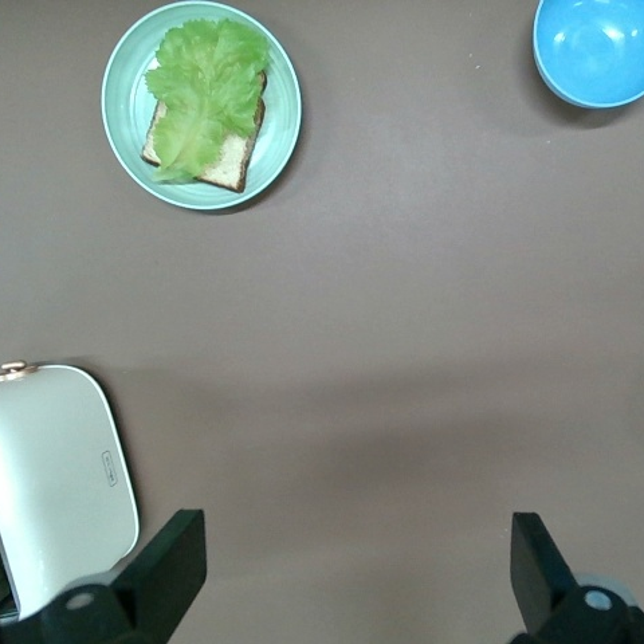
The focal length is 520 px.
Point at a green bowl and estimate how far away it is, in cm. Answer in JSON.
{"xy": [128, 101], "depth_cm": 53.7}
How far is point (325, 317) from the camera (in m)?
0.566
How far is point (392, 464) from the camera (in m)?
0.587
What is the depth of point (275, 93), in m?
0.536
